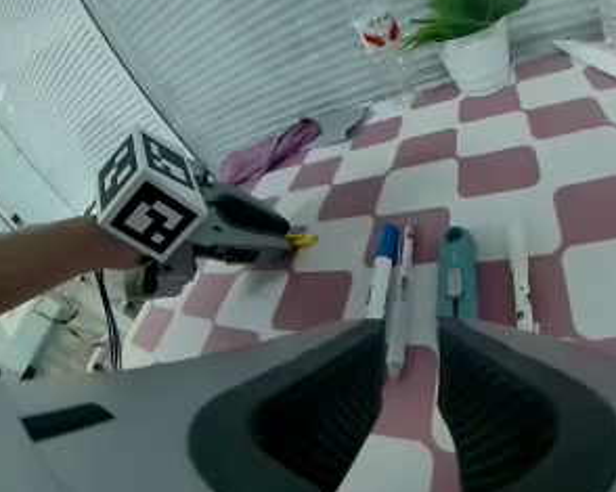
<question>Depth of pixel (143, 321) from the viewer? Use a full sentence.</question>
<answer>In camera coordinates, pixel (143, 321) has a depth of 19.7 in.</answer>
<question>Depth of pixel (608, 82) from the viewer? Use a full sentence.</question>
<answer>In camera coordinates, pixel (608, 82) has a depth of 8.6 in.</answer>
<question>Depth of pixel (133, 139) from the viewer? Use a full sentence.</question>
<answer>In camera coordinates, pixel (133, 139) has a depth of 10.4 in.</answer>
<question>Depth of pixel (229, 141) from the viewer? Use a full sentence.</question>
<answer>In camera coordinates, pixel (229, 141) has a depth of 31.5 in.</answer>
<question>Depth of pixel (478, 88) from the viewer? Use a full sentence.</question>
<answer>In camera coordinates, pixel (478, 88) has a depth of 13.5 in.</answer>
<question>Depth of pixel (225, 292) from the viewer? Use a full sentence.</question>
<answer>In camera coordinates, pixel (225, 292) has a depth of 16.5 in.</answer>
<question>Give an estimate of the distance between pixel (133, 139) and pixel (608, 82). Use a full sentence.</question>
<answer>The Euclidean distance from pixel (133, 139) to pixel (608, 82) measures 19.9 in.</answer>
<question>How far is pixel (388, 388) from where the picture was taken? Use a full sentence.</question>
<answer>Seen from the camera, pixel (388, 388) lies at a depth of 8.7 in.</answer>
